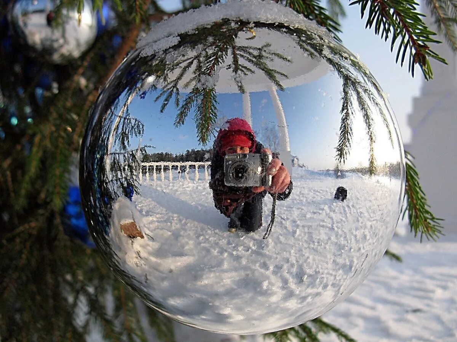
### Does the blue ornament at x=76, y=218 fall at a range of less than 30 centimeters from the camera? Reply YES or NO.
NO

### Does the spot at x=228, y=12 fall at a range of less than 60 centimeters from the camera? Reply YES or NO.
YES

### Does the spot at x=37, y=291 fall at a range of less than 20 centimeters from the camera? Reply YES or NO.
NO

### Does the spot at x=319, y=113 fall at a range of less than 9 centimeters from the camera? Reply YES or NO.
NO

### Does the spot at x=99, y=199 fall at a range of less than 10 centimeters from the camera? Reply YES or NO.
NO

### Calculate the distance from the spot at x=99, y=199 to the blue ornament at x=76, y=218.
About 267 millimeters.

